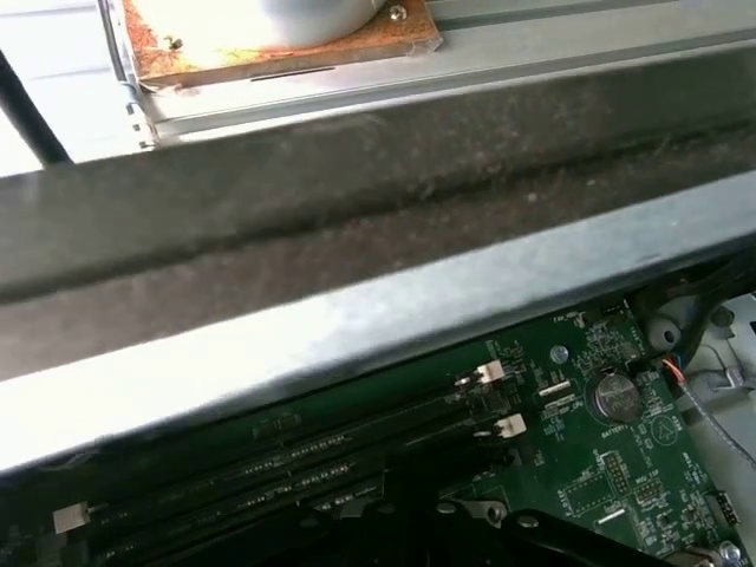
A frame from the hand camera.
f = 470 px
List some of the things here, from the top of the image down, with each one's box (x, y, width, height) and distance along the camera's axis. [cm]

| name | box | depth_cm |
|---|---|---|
| copper plate | [123, 0, 319, 87] | 22.2 |
| thin grey cable | [97, 0, 31, 83] | 21.9 |
| grey metal bar | [0, 172, 756, 298] | 3.2 |
| green circuit board | [6, 304, 731, 261] | 18.8 |
| silver metal screw | [549, 345, 20, 20] | 19.6 |
| thin grey cable | [679, 382, 77, 88] | 17.7 |
| black memory slot | [90, 396, 377, 134] | 16.2 |
| black memory slot | [103, 411, 377, 151] | 15.7 |
| silver metal screw | [487, 506, 19, 20] | 17.4 |
| silver metal screw | [517, 515, 22, 14] | 10.3 |

